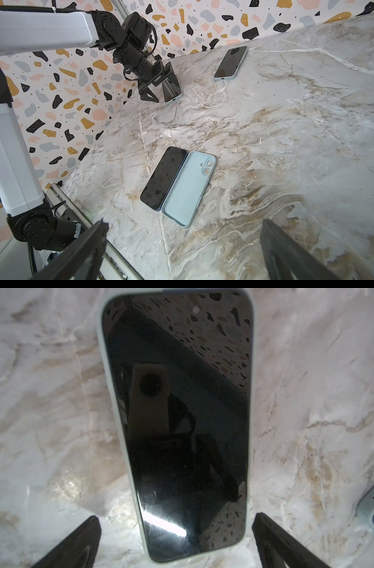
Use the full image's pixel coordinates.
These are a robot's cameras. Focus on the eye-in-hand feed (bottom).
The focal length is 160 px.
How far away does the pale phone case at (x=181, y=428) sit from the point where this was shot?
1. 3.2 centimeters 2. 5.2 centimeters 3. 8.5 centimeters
3
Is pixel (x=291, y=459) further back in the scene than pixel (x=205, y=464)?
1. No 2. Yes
2
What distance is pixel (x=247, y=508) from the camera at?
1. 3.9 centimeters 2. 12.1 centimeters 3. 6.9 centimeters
2
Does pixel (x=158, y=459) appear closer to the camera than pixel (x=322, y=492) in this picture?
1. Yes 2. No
1
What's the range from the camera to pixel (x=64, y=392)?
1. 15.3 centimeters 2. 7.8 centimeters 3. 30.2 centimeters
2
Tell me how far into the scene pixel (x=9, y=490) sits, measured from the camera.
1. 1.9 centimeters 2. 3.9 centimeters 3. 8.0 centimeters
3
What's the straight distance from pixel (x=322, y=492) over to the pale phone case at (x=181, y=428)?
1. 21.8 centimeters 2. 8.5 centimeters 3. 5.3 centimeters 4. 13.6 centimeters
4
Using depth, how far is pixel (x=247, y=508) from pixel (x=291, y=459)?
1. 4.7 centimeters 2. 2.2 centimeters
1
